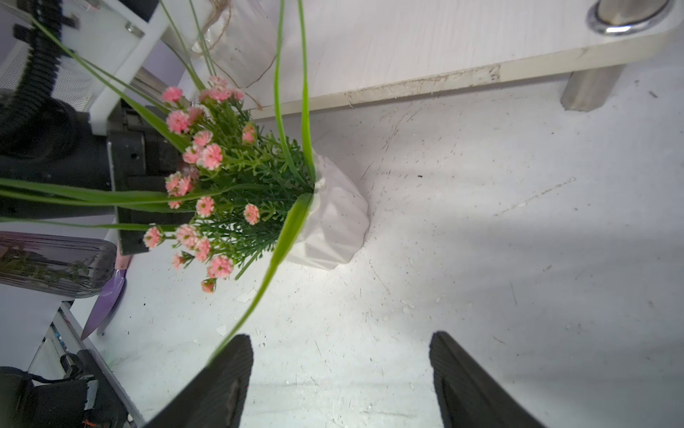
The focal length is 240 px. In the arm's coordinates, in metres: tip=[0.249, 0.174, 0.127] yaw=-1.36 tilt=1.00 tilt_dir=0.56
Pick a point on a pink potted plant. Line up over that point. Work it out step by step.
Pink potted plant: pixel (259, 192)
Where the gripper would land: (408, 340)
Error right in the picture ≈ -0.040 m
Error up in the picture ≈ 0.067 m
Picture right, in the arm's axes = (cos(yaw), sin(yaw)) = (cos(-1.36), sin(-1.36)) = (0.209, -0.978)
Picture up, in the arm's axes = (-sin(yaw), cos(yaw)) = (0.978, 0.209)
Move = error right × picture right + error up × picture up = -0.040 × (0.209, -0.978) + 0.067 × (0.978, 0.209) = (0.057, 0.053) m
Goal = tip + move = (0.249, 0.174) + (0.057, 0.053) = (0.306, 0.227) m
Length of the move = √(0.057² + 0.053²) = 0.078 m
Lined up before the move (within 0.02 m)? 0.078 ≥ 0.02, so no
